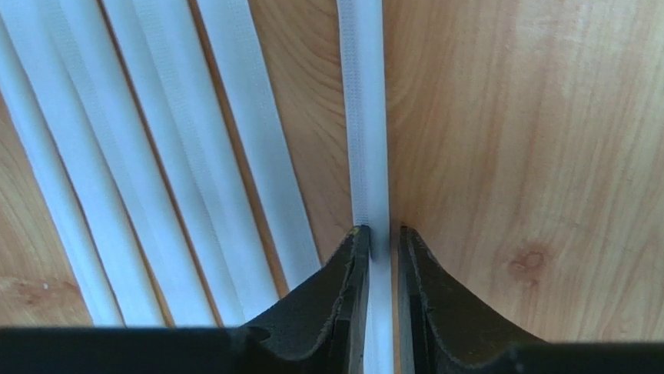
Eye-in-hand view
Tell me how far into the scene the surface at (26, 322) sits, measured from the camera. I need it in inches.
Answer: approx. 7.9 inches
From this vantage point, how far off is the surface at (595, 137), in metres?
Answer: approx. 0.123 metres
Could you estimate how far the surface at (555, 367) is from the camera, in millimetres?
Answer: approx. 31 millimetres
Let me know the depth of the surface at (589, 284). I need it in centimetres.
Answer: approx. 14.9 centimetres
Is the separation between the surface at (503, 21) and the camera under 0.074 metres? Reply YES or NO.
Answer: NO
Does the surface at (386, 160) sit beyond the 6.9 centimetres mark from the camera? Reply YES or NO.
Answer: YES
